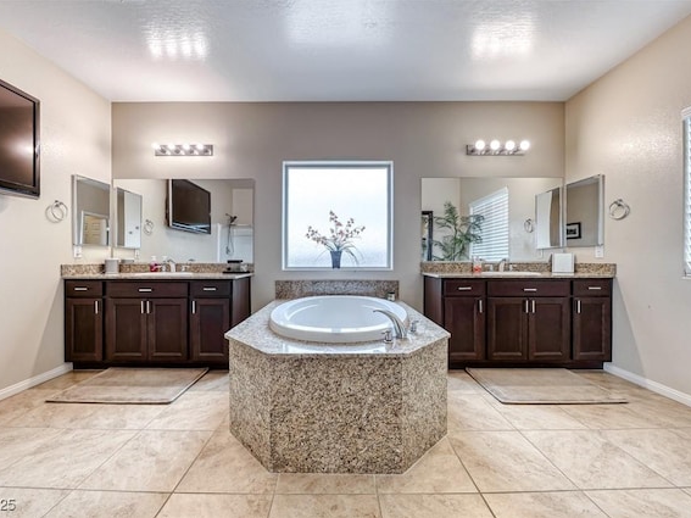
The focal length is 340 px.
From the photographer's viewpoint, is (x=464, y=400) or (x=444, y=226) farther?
(x=444, y=226)

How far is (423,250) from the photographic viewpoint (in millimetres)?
3593

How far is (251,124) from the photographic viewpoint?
3.52 metres

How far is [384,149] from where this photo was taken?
3.56m

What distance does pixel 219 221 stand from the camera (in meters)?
3.55

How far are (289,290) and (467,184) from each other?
7.19ft

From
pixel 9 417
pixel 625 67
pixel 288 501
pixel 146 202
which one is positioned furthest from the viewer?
pixel 146 202

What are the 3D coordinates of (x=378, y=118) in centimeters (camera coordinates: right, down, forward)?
(34, -147, 354)

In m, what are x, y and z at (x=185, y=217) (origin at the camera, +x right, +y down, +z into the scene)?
(-1.71, -0.44, 3.56)

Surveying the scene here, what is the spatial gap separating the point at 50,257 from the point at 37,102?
1.23m

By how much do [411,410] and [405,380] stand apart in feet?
0.56

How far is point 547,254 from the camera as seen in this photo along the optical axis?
3654 mm

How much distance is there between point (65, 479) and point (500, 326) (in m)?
3.16

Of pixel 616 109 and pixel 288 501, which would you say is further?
pixel 616 109

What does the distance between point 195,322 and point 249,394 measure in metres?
1.52

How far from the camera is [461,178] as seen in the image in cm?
362

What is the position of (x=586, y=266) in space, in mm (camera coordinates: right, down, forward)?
(2314, 71, 3307)

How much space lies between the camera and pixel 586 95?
3.32 m

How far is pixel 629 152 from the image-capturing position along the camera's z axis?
2.88m

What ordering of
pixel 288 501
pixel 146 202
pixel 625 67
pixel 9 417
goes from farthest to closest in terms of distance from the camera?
pixel 146 202
pixel 625 67
pixel 9 417
pixel 288 501

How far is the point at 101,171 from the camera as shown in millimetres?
3393

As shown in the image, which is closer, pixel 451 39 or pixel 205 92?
pixel 451 39

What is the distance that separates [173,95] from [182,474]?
3336 millimetres
